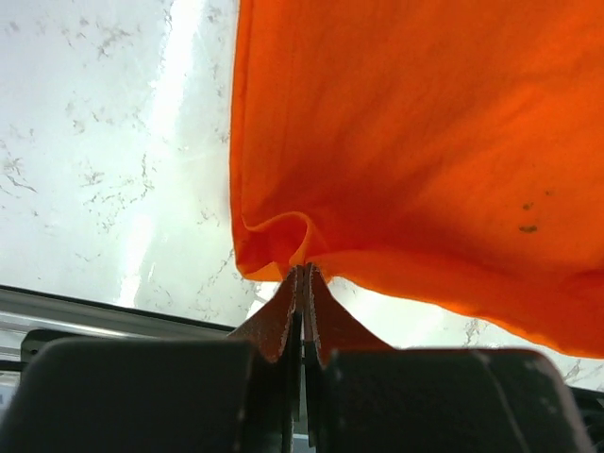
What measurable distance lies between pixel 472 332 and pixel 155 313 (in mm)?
269

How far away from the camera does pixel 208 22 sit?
0.168 meters

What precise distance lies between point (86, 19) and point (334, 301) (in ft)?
0.543

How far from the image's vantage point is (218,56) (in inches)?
6.94

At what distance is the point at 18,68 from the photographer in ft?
0.560

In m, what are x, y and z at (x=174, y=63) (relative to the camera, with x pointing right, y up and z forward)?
(-0.064, 0.079, 0.176)

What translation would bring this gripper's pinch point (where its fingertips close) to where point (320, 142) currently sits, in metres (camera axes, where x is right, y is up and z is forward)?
(0.009, 0.066, 0.058)

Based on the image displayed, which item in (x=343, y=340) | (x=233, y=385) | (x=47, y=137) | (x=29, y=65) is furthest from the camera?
(x=47, y=137)

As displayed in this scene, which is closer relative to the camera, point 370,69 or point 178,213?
point 370,69

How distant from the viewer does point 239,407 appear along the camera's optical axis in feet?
0.109

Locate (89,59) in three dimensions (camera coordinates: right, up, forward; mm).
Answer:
(-102, 79, 171)

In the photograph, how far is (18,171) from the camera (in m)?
0.200

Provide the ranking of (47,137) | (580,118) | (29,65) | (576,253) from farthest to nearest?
(576,253) > (580,118) > (47,137) > (29,65)

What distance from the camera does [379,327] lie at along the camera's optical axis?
31.3 centimetres

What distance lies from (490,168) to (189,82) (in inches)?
7.08

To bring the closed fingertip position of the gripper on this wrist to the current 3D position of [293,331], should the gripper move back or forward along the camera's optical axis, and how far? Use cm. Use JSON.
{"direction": "back", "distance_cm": 6.4}

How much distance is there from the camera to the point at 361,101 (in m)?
0.195

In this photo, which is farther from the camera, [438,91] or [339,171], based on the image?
[339,171]

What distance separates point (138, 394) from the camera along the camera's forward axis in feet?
0.102

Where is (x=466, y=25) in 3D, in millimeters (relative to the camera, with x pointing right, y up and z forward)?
(77, 98, 177)

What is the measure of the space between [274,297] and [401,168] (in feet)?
0.465

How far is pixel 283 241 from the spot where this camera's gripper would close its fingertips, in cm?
8.1

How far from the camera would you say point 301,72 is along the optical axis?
18.4 centimetres

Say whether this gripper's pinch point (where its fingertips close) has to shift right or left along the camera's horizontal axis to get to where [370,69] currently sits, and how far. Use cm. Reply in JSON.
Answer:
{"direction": "right", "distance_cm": 3.3}

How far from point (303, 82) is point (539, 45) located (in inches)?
4.80

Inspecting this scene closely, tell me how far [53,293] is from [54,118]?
0.131m

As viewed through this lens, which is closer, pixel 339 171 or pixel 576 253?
pixel 339 171
